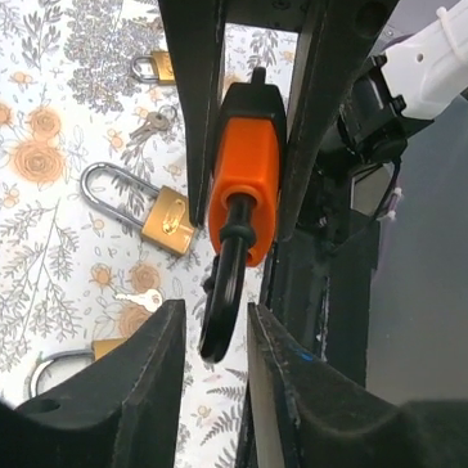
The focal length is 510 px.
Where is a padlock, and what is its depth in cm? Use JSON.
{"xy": [169, 228], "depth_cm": 46.4}
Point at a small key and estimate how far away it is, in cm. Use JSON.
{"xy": [145, 298], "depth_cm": 44.7}
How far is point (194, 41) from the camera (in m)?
0.14
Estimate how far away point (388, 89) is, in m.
0.46
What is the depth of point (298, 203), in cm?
16.9
